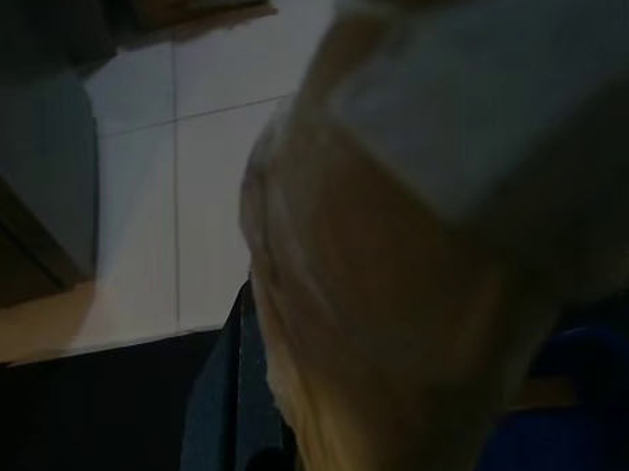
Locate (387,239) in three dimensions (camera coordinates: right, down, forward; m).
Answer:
(0.006, 0.000, 0.049)

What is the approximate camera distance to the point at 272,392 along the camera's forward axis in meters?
0.070

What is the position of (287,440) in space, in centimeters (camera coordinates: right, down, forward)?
(-0.3, 2.5, 6.8)

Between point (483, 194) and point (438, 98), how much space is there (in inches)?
0.40

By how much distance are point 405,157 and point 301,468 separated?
0.040 metres

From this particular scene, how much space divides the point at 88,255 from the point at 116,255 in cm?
6.0

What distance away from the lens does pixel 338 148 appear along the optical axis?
55 mm

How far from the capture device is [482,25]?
4.9 centimetres

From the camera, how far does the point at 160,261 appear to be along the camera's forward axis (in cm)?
97.6

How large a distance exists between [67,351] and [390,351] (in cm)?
95.8

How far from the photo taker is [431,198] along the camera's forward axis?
4.8 cm

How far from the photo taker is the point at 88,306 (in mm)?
939

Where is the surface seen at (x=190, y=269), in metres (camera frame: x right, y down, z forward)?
(-0.219, 0.059, 0.961)

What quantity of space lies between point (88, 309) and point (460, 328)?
0.983 metres

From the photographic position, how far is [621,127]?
0.156 feet

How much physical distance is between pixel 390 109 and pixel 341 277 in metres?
0.017

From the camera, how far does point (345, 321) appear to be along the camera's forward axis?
56mm

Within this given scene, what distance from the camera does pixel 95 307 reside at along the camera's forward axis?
93.6 centimetres
